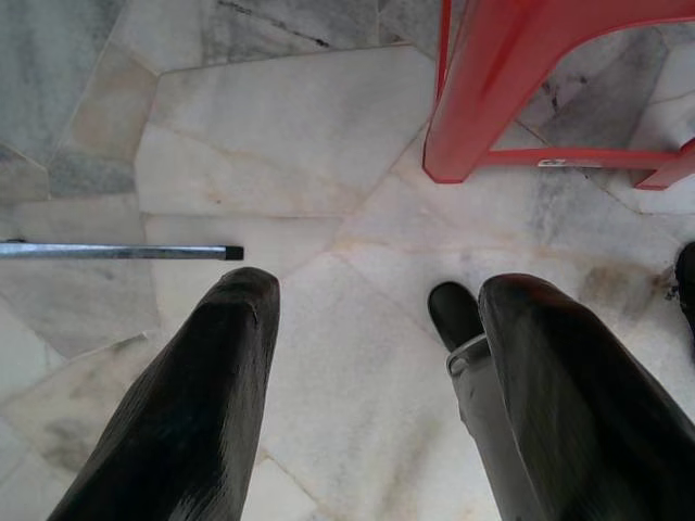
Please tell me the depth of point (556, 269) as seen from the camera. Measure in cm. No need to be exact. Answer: About 63cm.
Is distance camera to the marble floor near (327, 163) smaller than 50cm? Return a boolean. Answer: False
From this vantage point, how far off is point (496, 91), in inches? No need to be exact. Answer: About 14in.
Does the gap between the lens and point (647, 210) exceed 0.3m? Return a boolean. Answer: True
